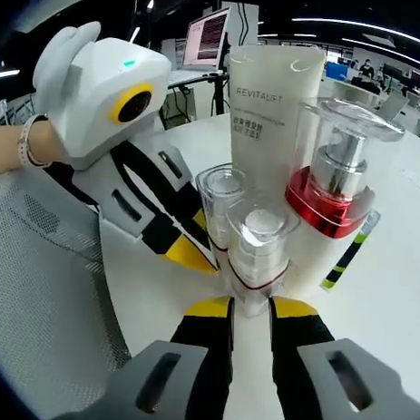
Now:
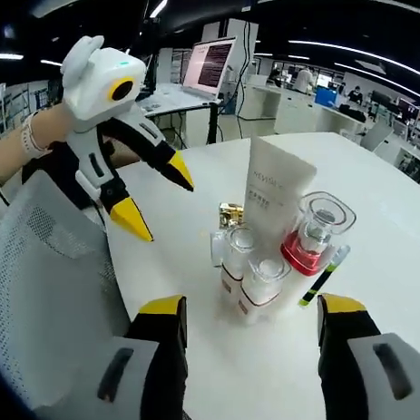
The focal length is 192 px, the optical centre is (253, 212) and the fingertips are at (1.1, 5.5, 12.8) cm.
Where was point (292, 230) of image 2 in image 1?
[302, 166]
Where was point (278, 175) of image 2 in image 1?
[271, 83]
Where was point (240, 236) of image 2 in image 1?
[219, 177]
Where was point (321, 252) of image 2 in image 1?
[353, 196]
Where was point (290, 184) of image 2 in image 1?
[289, 89]
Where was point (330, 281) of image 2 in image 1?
[360, 255]
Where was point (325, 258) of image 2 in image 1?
[358, 208]
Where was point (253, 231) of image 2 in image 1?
[242, 173]
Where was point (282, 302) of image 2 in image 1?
[297, 284]
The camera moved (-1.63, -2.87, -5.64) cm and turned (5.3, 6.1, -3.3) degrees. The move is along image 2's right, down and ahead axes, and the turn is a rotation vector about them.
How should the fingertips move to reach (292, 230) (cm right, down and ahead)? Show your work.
Match in image 1: (302, 166)
Lens distortion: small
Without the rotation = (302, 166) rotated by (-5.3, -6.1, 3.3) degrees = (282, 187)
Disparity in y = 187 - 230 = -43 px
Pixels from centre = 187 - 212 = -25 px
Depth = (focal length · move down - pixels from centre · move ahead) / disparity = (192 · (-2.87) - (-25) · (-5.64)) / (-43) = (-551.04 - 141) / (-43) = -692.04 / (-43) = 16.1 cm
Right of the camera = (x - centre x) · depth / focal length = (292 - 253) · 16.1 / 192 = 3.3 cm
Down from the camera = (y - centre y) · depth / focal length = (230 - 212) · 16.1 / 192 = 1.5 cm
Offset = (right, down, depth) - fingertips = (3.3, 1.5, 16.1) - (1.1, 5.5, 12.8) = (2.2, -4.0, 3.3) cm
Would closing now pinch that exact spot? no
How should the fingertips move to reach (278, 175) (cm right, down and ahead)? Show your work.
Match in image 1: (271, 83)
Lens distortion: too large to triangulate
Estimated depth ≈ 13.9 cm
Right of the camera = (x - centre x) · depth / focal length = (278 - 253) · 13.9 / 192 = 1.8 cm
Down from the camera = (y - centre y) · depth / focal length = (175 - 212) · 13.9 / 192 = -2.7 cm
Offset = (right, down, depth) - fingertips = (1.8, -2.7, 13.9) - (1.1, 5.5, 12.8) = (0.7, -8.2, 1.1) cm
Would closing now pinch that exact spot? no
